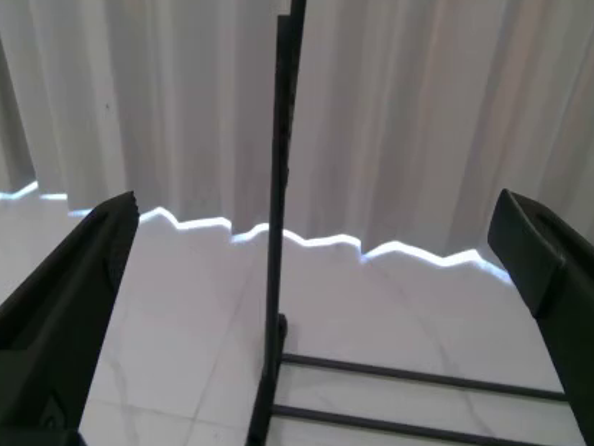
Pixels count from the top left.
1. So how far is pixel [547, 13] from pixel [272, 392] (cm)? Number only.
107.1
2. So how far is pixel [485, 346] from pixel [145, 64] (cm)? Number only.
117.8
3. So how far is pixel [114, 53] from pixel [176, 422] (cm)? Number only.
97.9
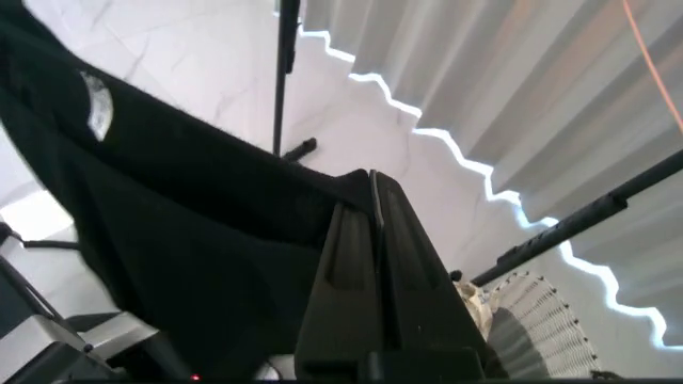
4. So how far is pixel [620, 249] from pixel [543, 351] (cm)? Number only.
58.5
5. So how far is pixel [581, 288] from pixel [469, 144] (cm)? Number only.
68.0
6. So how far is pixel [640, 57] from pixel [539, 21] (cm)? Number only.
25.9
